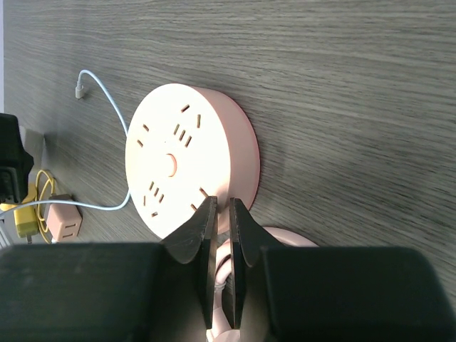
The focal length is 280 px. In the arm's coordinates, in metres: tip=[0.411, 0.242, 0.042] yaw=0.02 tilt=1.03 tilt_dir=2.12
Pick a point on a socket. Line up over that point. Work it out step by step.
Socket: pixel (192, 149)
Spot straight below the gripper: (223, 204)
Offset right in the image: about -0.020 m
Offset up in the image: about 0.029 m
Image right, in the arm's axes = (cos(yaw), sin(yaw)) = (cos(0.02), sin(0.02)) = (1.000, 0.020)
Image up, in the arm's axes = (-sin(yaw), cos(yaw)) = (-0.020, 1.000)
Move = offset right * image right + offset up * image up = -0.020 * (1.000, 0.020) + 0.029 * (-0.020, 1.000) = (-0.021, 0.029) m
Target = tip + move = (0.411, 0.242) + (-0.021, 0.029) = (0.390, 0.271) m
Length of the move = sqrt((-0.021)^2 + 0.029^2) = 0.036 m
Lined up already (within 0.02 m)? 0.036 >= 0.02, so no
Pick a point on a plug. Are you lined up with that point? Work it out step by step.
Plug: pixel (64, 220)
Spot straight below the gripper: (223, 204)
Offset right in the image: about -0.257 m
Offset up in the image: about -0.049 m
Image right, in the arm's axes = (cos(yaw), sin(yaw)) = (cos(0.02), sin(0.02)) = (1.000, 0.020)
Image up, in the arm's axes = (-sin(yaw), cos(yaw)) = (-0.020, 1.000)
Move = offset right * image right + offset up * image up = -0.257 * (1.000, 0.020) + (-0.049) * (-0.020, 1.000) = (-0.256, -0.054) m
Target = tip + move = (0.411, 0.242) + (-0.256, -0.054) = (0.155, 0.188) m
Length of the move = sqrt((-0.256)^2 + (-0.054)^2) = 0.262 m
Lined up (within 0.02 m)? 0.262 >= 0.02, so no
